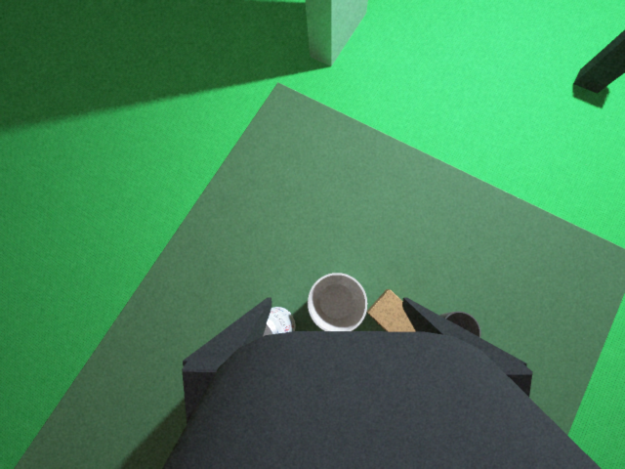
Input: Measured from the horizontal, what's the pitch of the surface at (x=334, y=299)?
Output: around 0 degrees
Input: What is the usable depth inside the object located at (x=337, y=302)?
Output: around 58 millimeters
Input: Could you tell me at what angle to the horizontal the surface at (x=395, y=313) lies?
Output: around 0 degrees
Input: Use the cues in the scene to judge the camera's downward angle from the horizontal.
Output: around 78 degrees
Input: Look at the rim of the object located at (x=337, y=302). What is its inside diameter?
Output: around 68 millimeters
